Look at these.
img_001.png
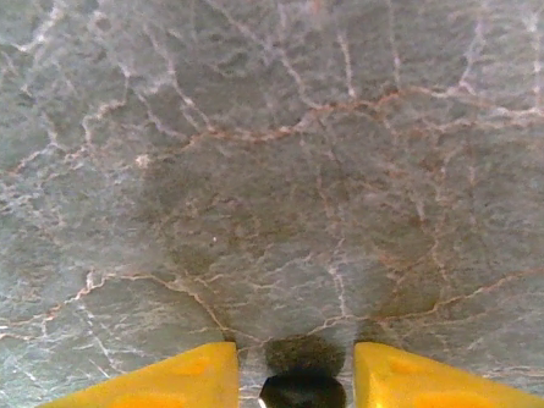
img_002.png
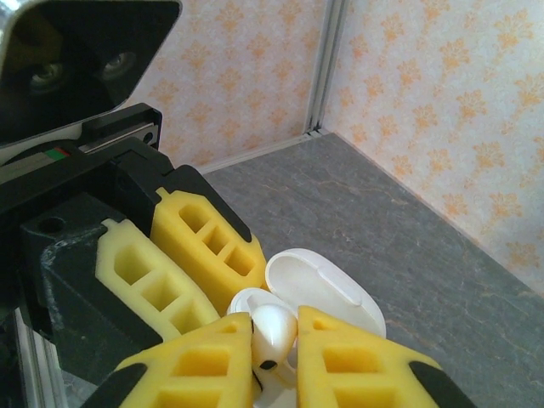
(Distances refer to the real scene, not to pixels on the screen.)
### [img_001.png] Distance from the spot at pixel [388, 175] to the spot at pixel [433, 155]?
0.7 cm

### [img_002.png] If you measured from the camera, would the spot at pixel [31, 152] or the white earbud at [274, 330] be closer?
the white earbud at [274, 330]

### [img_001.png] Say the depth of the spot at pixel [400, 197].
6.8 cm

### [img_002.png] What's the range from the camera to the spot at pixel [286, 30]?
71.8 cm

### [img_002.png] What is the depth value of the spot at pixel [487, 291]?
57.1 cm

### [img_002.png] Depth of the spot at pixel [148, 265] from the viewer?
9.2 cm

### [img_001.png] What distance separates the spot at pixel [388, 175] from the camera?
6.6 cm

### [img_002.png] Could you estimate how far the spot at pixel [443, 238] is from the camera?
65.5 cm

